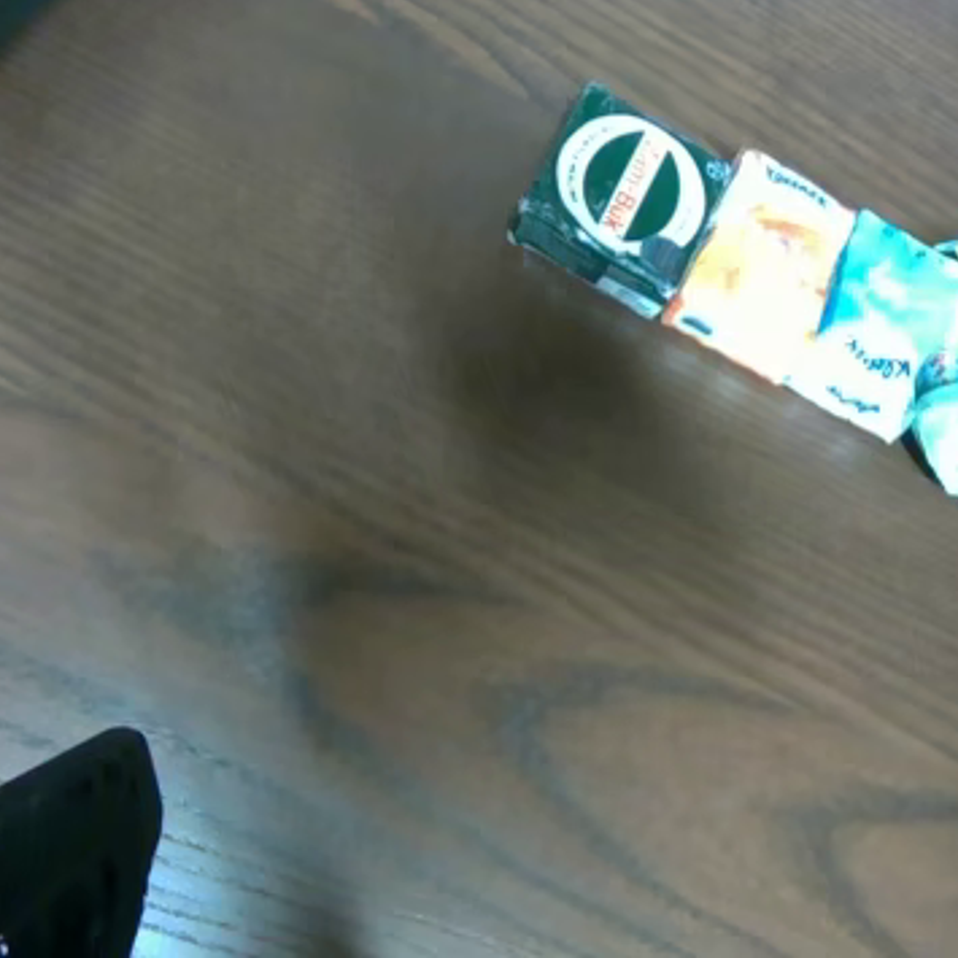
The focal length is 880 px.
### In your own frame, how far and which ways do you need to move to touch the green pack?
right 1.5 centimetres / up 2.1 centimetres / forward 24.4 centimetres

